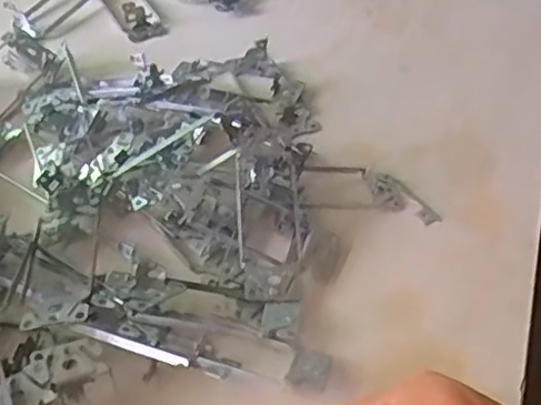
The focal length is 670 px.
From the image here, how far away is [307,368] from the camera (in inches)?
13.44

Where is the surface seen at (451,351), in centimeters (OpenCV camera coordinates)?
(9.8, 8.0, 36.0)

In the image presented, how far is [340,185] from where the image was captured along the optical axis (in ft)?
1.419

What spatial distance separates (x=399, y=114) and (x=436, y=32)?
12.4 centimetres

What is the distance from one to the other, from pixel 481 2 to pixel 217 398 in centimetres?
45.1

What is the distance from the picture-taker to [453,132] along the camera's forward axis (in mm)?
473

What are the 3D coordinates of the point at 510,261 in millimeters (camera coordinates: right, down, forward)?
(146, 36, 402)

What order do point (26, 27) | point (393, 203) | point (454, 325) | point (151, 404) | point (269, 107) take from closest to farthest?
point (151, 404) → point (454, 325) → point (393, 203) → point (269, 107) → point (26, 27)

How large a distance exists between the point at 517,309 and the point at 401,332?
6.9 centimetres

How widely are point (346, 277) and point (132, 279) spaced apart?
0.121 m

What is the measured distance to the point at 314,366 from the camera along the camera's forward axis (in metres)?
0.343

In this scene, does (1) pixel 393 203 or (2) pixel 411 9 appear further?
(2) pixel 411 9

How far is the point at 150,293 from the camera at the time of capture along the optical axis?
36.0cm

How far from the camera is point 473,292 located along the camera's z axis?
385mm

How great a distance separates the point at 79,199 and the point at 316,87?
20.4 centimetres

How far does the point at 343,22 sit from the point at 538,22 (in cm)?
17.5

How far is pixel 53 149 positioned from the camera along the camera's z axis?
0.447 meters

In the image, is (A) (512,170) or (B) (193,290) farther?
(A) (512,170)

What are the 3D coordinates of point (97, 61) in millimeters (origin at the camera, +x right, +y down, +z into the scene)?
(-142, -116, 549)

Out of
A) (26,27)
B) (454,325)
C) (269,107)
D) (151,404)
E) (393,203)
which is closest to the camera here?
(151,404)

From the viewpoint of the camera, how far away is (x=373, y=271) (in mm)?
392

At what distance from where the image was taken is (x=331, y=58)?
20.91 inches
